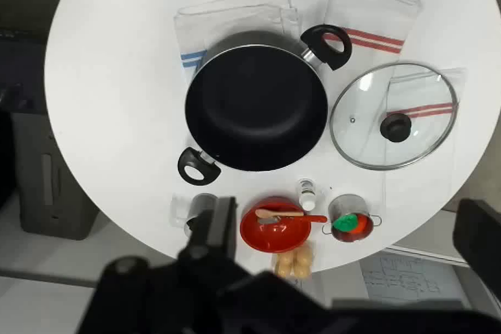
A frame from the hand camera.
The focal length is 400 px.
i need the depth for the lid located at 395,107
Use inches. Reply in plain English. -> From the lens, the lid located at 395,107 is about 31.3 in away.
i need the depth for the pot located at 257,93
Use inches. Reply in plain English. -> From the lens, the pot located at 257,93 is about 30.5 in away.
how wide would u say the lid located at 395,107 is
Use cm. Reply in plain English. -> The span of the lid located at 395,107 from edge to edge is 25.1 cm.
